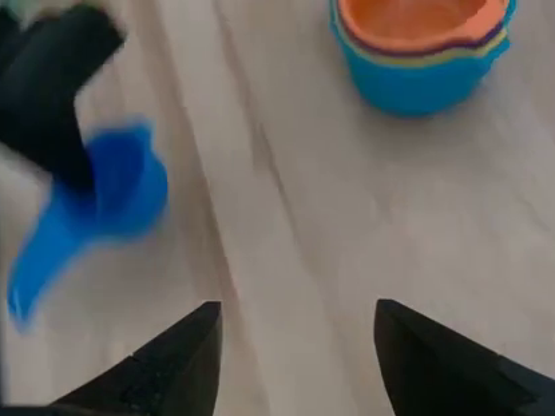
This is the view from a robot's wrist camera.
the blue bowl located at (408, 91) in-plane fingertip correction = right by 2.6 inches, up by 2.0 inches
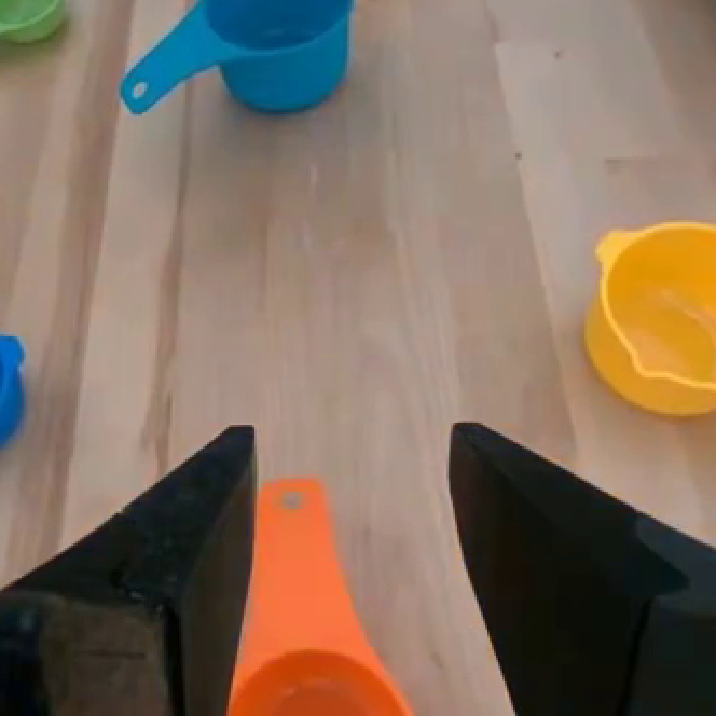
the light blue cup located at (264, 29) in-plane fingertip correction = left by 0.9 inches, up by 3.2 inches
